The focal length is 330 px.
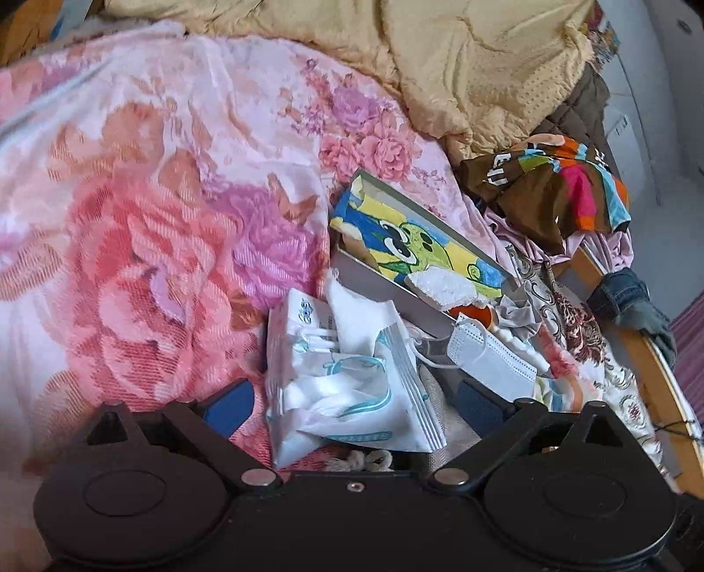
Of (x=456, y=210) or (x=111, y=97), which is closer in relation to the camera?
(x=111, y=97)

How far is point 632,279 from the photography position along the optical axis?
54.8 centimetres

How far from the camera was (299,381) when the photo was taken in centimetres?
14.4

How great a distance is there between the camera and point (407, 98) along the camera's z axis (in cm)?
63.5

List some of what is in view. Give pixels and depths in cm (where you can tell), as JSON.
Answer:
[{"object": "wooden bed rail", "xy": [650, 375]}, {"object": "tan quilt", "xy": [463, 56], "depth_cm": 75.1}, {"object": "white plastic mask packet", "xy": [353, 386], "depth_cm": 14.7}, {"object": "cartoon cloth", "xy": [423, 247], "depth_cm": 49.1}]

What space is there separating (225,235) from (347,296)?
0.087m

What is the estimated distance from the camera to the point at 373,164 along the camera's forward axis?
57.4 cm

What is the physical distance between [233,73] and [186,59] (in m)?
0.218

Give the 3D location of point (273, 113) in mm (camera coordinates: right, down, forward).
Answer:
(-127, -293, 434)

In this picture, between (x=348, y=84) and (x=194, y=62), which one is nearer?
(x=194, y=62)

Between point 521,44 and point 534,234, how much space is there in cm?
66.1

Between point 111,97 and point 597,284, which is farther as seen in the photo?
point 597,284

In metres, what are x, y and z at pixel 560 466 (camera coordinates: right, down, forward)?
(0.044, 0.035, 0.054)

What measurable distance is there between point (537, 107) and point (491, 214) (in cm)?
38.0

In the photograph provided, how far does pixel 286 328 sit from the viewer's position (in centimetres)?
19.0

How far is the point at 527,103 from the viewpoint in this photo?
0.681 m

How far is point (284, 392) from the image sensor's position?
0.469 ft

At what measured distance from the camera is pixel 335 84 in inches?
21.15
